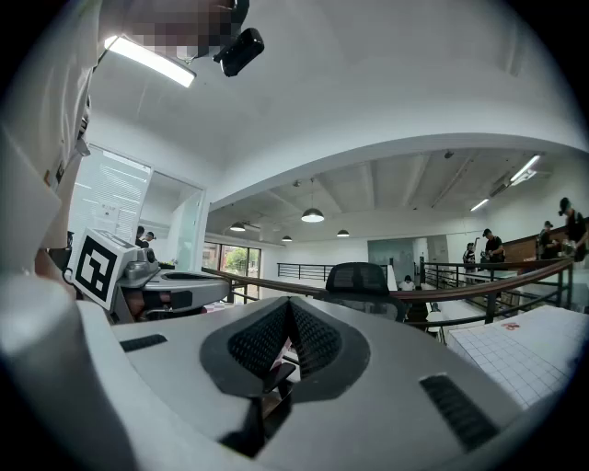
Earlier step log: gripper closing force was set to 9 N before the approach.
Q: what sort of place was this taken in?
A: an indoor office or workshop space
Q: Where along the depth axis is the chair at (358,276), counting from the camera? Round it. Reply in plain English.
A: Around 0.7 m.
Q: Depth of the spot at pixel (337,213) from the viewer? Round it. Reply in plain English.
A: Its depth is about 6.5 m.
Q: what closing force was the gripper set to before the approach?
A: The gripper closing force was set to 9 N.
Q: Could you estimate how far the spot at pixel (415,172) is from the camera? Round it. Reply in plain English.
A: That's 3.1 m.
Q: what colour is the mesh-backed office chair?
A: black
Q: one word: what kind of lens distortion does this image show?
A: fisheye
